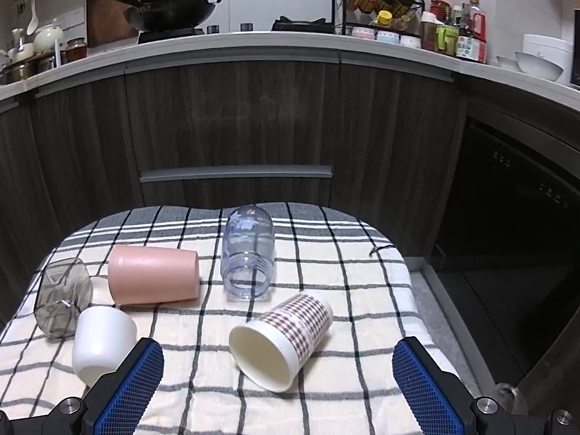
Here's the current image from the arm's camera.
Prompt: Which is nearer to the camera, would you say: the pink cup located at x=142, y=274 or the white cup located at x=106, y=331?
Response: the white cup

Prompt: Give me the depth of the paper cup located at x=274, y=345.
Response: around 24.2 centimeters

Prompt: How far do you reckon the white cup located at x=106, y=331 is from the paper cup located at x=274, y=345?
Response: around 15.8 centimeters

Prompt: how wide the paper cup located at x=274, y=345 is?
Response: around 5.8 centimeters

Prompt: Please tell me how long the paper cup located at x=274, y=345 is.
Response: around 10.5 centimeters

